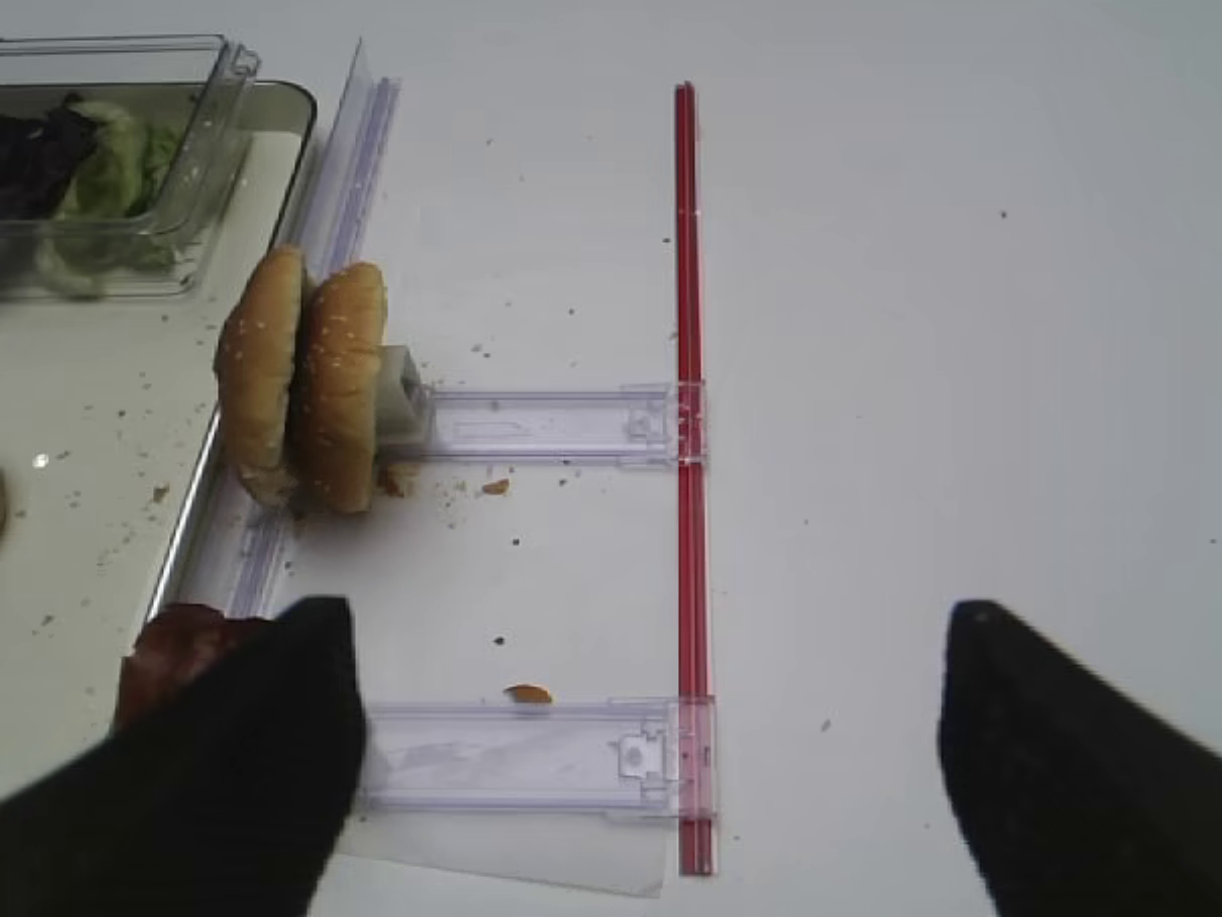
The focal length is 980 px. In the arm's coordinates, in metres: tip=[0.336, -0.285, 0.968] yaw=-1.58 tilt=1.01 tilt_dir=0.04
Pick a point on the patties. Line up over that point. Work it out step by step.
Patties: pixel (184, 655)
Spot straight below the gripper: below the picture
Gap right in the picture: about -0.146 m
Gap up in the picture: about 0.066 m
Picture right, in the arm's axes = (cos(yaw), sin(yaw)) = (cos(-1.58), sin(-1.58)) = (-0.009, -1.000)
Picture up, in the arm's axes = (-sin(yaw), cos(yaw)) = (1.000, -0.009)
Move = gap right * picture right + gap up * picture up = -0.146 * (-0.009, -1.000) + 0.066 * (1.000, -0.009) = (0.067, 0.145) m
Target = tip + move = (0.336, -0.285) + (0.067, 0.145) = (0.403, -0.140) m
Distance to move = sqrt(0.067^2 + 0.145^2) = 0.160 m
Lined up already (within 0.02 m)? 0.160 >= 0.02, so no
